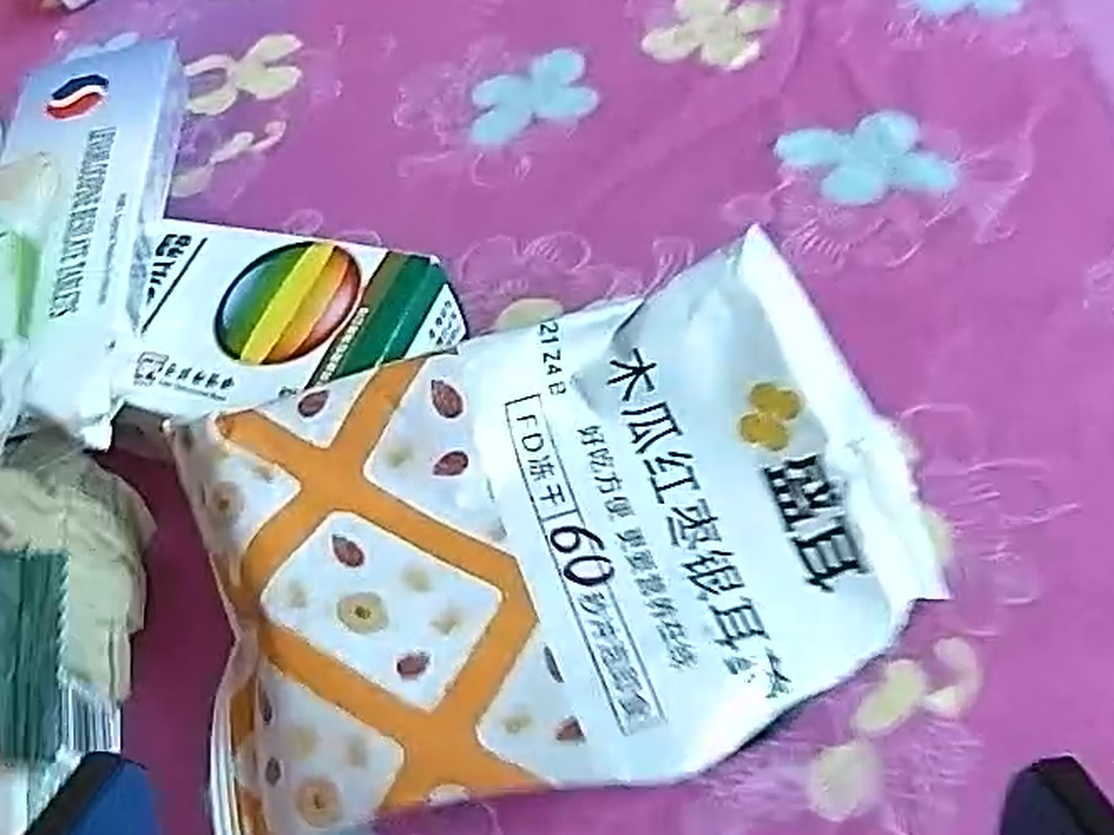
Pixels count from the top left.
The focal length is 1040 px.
> Is the statement that the rainbow circle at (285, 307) outsizes the snack bag at (582, 548) in real life untrue?
yes
> For a product photo, which of the rainbow circle or the snack bag at (582, 548) would need the bigger light tent?
the snack bag
> Which way does the rainbow circle travel if it's shoved outward, away from the photo's middle, left or right?
left
